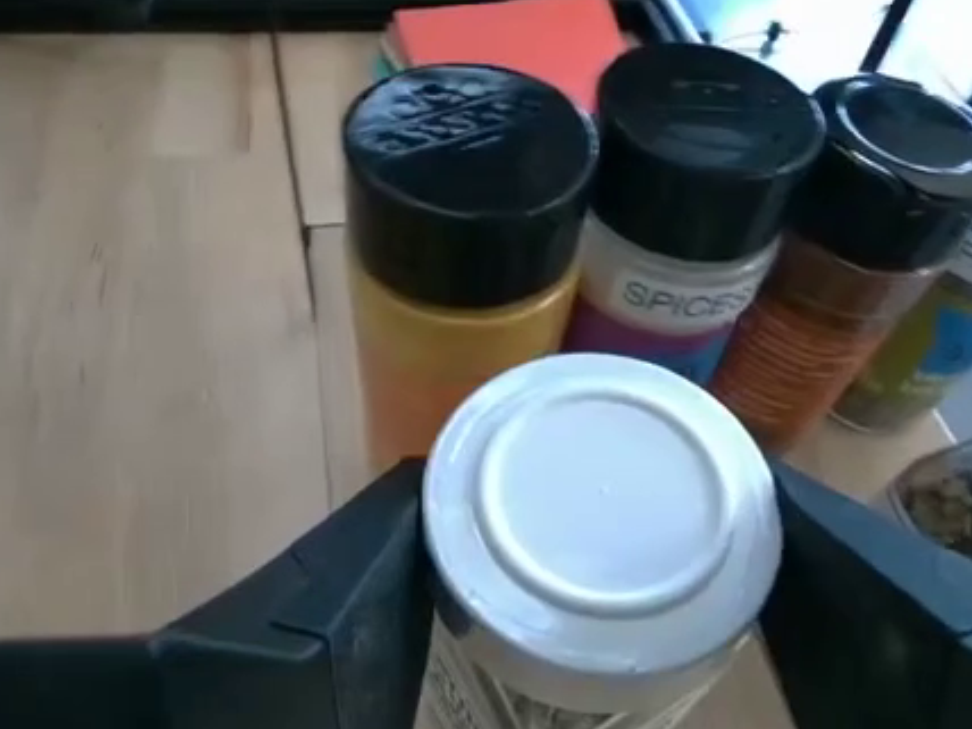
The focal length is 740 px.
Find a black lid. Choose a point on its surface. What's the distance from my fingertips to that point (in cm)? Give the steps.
Where the fingertips would meet: at (594, 488), depth ≈ 10.9 cm
Black lid: at (471, 146), depth ≈ 12.5 cm
Ahead = object depth − fingertip depth = 12.5 − 10.9 = 1.6 cm
Right of the fingertips ≈ -1.9 cm
Down from the fingertips ≈ -5.5 cm
Distance = √(ahead² + right² + down²) = √(1.6² + (-1.9)² + (-5.5)²) = 6.0 cm
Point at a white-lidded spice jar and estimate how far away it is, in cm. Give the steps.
Position in the image: (602, 521)
Edge pixels: (434, 560), (777, 560)
Size in pixels = 777 − 434 = 343 px
Actual size ≈ 4.1 cm
Depth = focal length × actual size / size in pixels = 740 × 4.1 / 343 = 8.8 cm
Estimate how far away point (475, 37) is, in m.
0.40
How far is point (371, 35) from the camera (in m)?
0.43
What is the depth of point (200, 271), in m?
0.30
